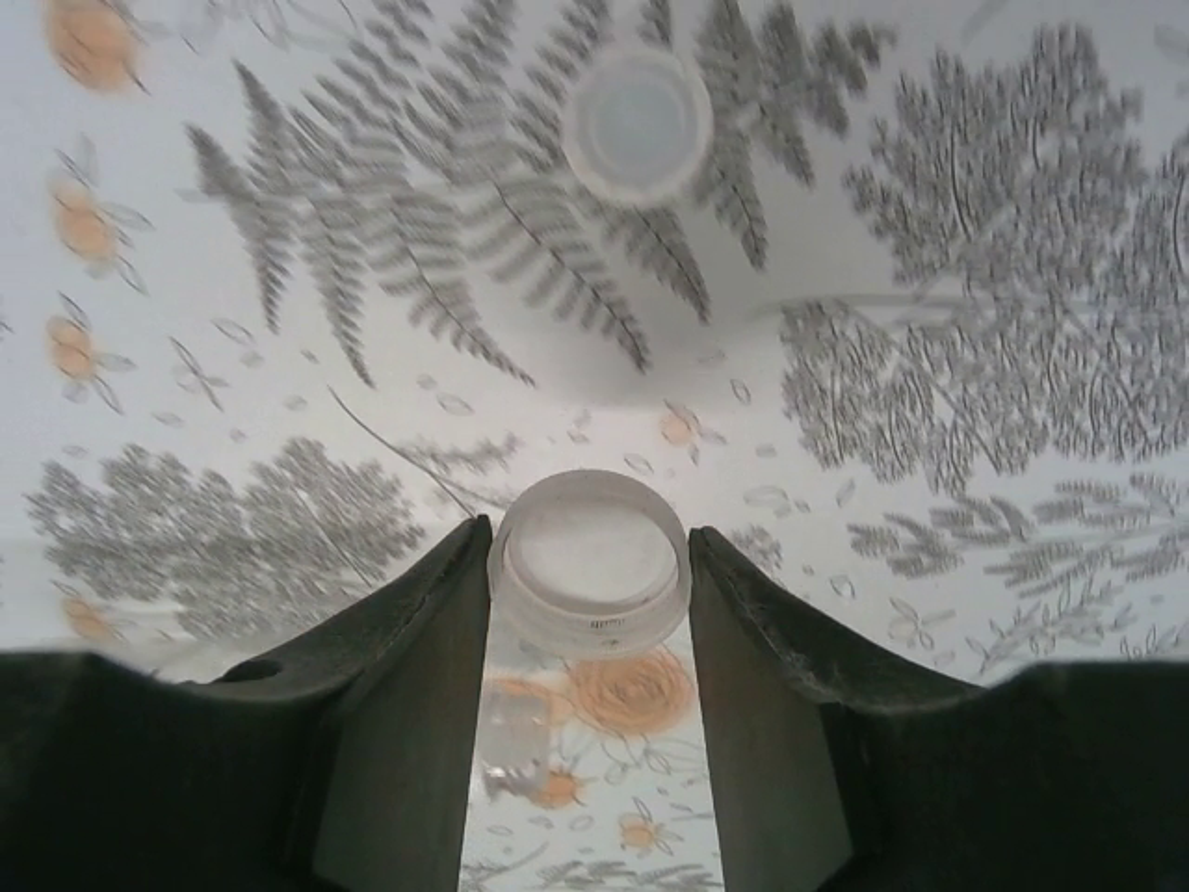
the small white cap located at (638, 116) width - 3.3 cm
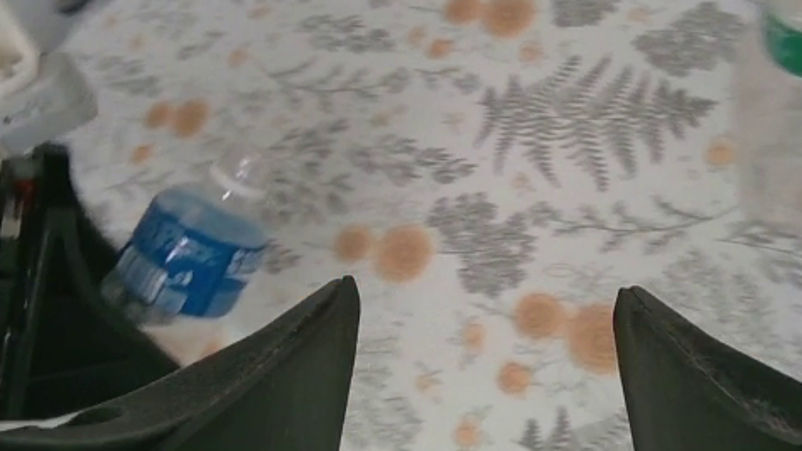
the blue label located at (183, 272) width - 6.1 cm
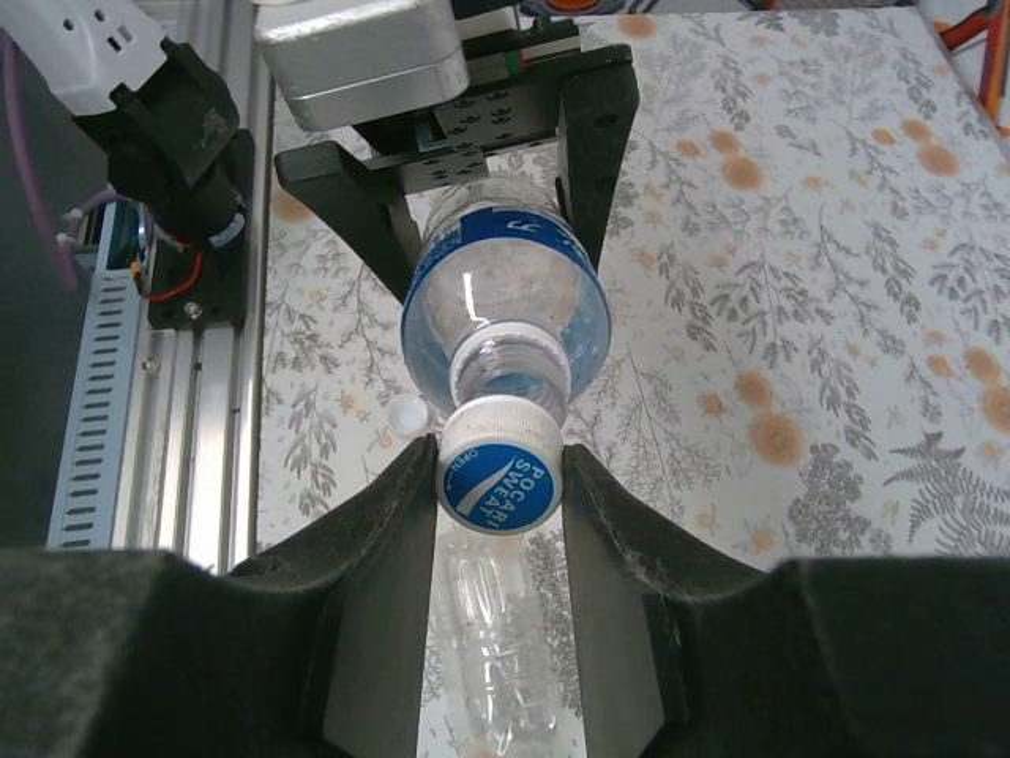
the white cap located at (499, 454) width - 2.6 cm
